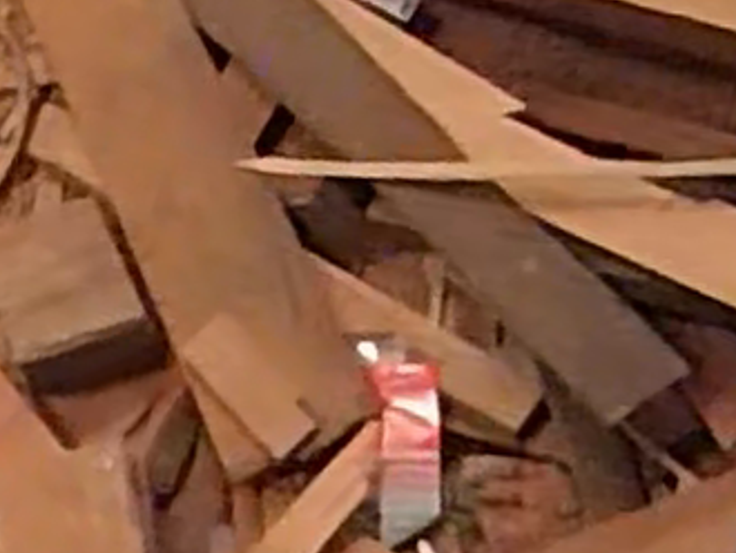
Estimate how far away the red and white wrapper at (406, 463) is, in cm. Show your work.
Endpoints: (403, 358), (412, 542)
Real size ≈ 12.3 cm
Size in the image = √((412 - 403)² + (542 - 358)²) = 184 px
Focal length ≈ 1610 px
Distance = focal length · real size / size in the image = 1610 · 12.3 / 184 = 107.6 cm
